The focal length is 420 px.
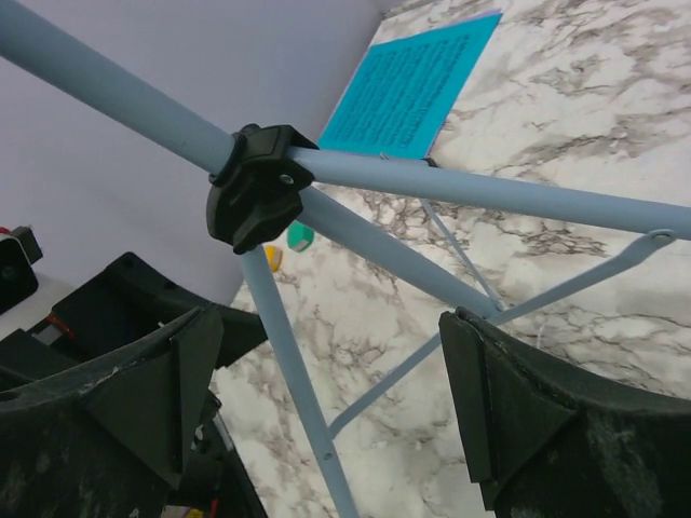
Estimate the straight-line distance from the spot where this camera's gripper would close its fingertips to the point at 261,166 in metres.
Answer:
0.067

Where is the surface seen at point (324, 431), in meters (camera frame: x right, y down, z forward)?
(-0.014, 0.099, 0.248)

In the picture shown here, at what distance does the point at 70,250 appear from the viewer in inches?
25.67

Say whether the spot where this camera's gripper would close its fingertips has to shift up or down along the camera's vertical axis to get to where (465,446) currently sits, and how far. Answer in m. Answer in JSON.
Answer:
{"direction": "down", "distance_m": 0.035}

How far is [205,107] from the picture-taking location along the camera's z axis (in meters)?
0.694

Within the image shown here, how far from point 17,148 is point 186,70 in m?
0.265

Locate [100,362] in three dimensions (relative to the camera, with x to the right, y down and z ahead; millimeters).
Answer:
(-57, 23, 96)

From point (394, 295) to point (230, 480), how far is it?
1.041 feet

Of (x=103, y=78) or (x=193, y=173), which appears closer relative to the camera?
(x=103, y=78)

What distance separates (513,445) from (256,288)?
0.467ft

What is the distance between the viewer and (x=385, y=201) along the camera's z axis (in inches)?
20.72

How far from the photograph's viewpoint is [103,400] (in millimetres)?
79

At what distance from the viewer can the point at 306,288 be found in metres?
0.583

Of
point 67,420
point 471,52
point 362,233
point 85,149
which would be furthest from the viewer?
point 85,149

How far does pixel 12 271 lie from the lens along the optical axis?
24.0 centimetres

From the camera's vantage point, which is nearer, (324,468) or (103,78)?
(103,78)

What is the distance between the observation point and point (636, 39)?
1.155 ft

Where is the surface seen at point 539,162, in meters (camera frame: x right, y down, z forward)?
(0.170, -0.089, 0.377)

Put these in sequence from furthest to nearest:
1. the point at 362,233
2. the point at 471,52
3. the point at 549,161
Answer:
the point at 471,52 > the point at 549,161 > the point at 362,233

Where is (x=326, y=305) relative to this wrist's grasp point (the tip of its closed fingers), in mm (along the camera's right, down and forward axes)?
(-22, 35, 382)

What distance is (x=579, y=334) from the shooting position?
29.2cm

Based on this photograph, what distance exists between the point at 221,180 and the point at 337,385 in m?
0.330

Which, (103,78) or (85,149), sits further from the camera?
(85,149)

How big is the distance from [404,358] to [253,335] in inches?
7.78

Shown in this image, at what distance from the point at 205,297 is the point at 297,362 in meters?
0.595

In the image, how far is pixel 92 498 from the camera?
0.076m

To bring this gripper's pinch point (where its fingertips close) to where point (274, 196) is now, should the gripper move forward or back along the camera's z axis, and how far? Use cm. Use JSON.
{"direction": "forward", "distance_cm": 2.1}
